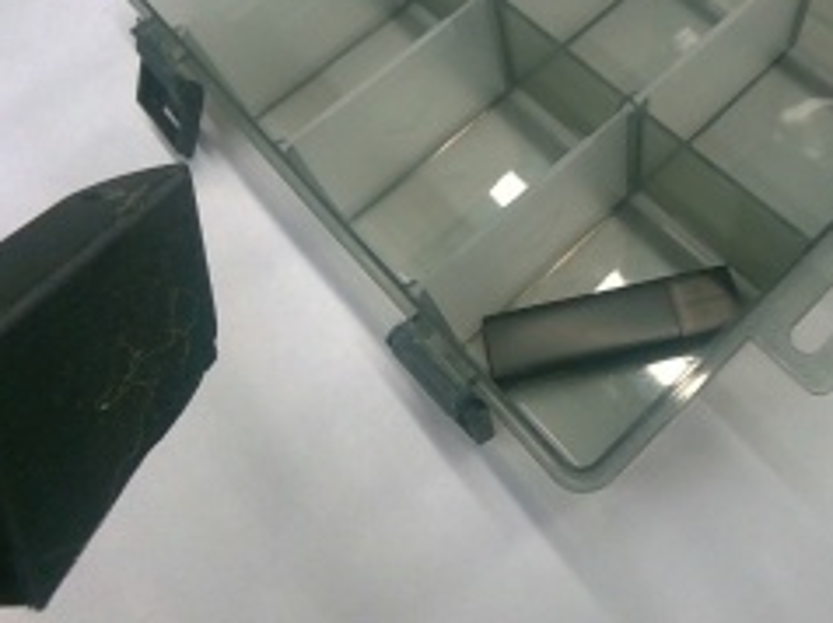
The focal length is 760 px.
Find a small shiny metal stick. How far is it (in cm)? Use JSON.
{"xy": [614, 316], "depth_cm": 17.8}
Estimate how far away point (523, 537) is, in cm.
16.7
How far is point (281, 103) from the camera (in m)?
0.226
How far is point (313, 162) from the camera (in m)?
0.179
